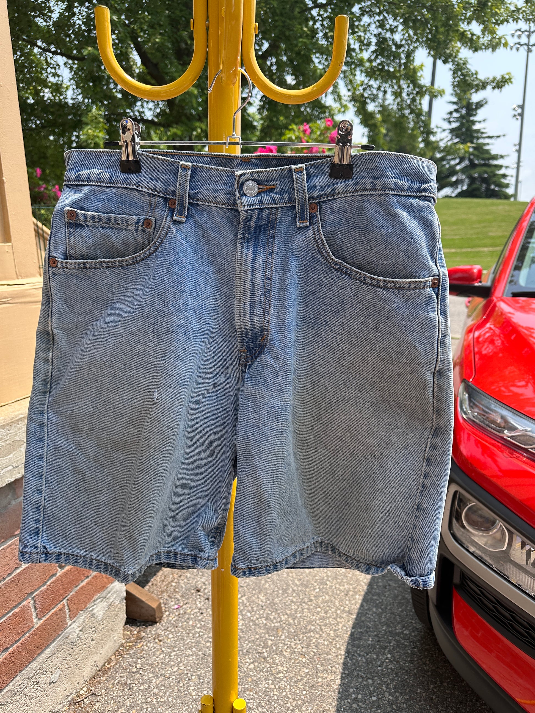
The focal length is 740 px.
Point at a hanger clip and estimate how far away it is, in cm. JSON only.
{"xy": [342, 152], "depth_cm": 80.0}
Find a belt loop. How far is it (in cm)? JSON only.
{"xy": [301, 196], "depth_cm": 81.3}
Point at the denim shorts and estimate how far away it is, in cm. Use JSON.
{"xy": [241, 367], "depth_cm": 84.0}
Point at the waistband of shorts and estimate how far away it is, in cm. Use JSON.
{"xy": [256, 169], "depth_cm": 82.7}
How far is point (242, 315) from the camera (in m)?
0.819
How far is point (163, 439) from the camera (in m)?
0.825
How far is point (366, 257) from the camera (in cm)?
80.9
